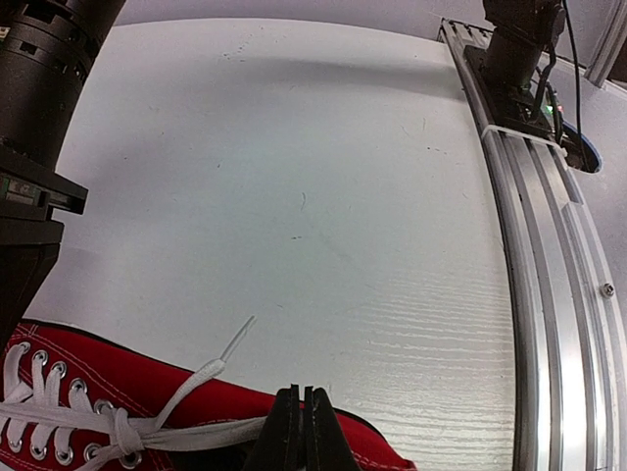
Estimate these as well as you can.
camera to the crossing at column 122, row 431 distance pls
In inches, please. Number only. 3.7
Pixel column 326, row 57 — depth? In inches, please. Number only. 14.7
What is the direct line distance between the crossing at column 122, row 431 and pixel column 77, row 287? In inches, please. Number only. 5.1
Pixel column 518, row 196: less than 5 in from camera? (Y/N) N
